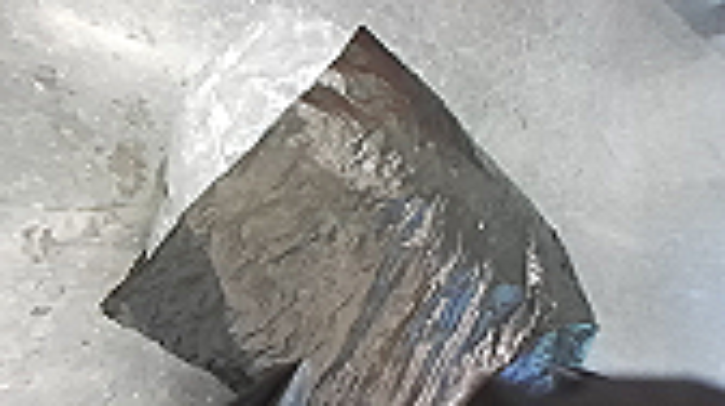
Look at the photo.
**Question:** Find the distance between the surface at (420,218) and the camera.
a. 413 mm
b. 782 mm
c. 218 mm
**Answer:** c. 218 mm

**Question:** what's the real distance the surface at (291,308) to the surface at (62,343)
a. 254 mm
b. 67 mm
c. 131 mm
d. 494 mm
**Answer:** a. 254 mm

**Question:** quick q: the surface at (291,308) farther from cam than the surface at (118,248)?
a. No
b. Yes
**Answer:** a. No

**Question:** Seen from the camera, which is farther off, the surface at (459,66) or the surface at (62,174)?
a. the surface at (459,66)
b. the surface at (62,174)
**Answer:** a. the surface at (459,66)

